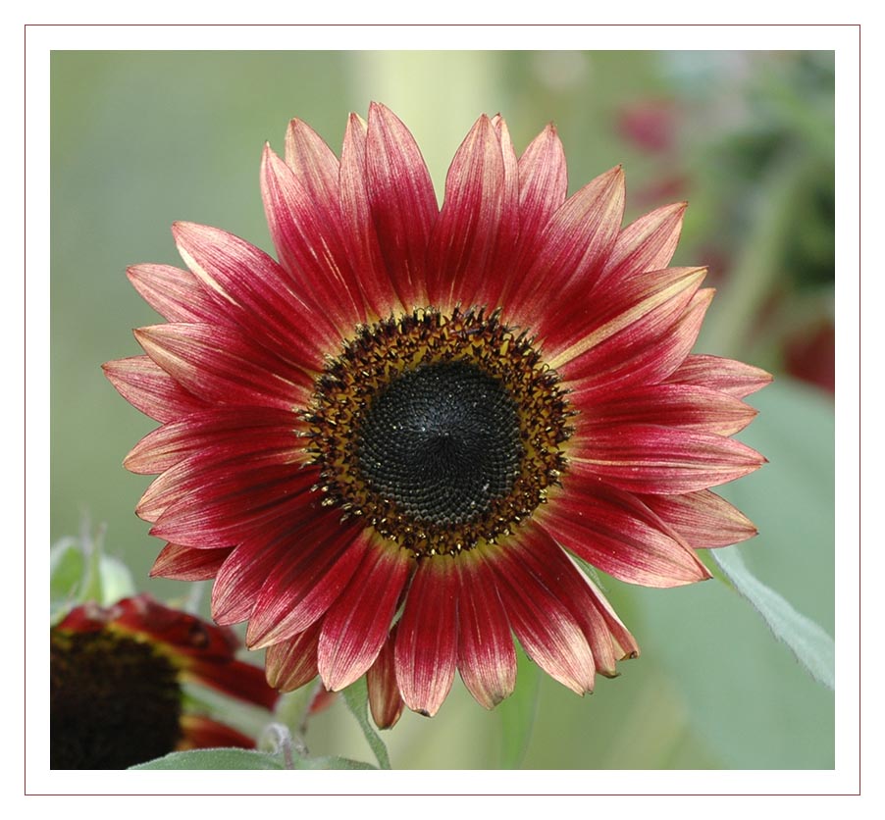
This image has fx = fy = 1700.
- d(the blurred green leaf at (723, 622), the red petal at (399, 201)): 0.169 m
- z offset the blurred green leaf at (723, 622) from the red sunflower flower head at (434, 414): 0.101 m
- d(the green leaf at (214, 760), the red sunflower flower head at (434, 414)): 0.082 m
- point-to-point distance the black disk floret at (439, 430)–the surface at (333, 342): 0.028 m
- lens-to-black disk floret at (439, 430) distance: 0.341 m
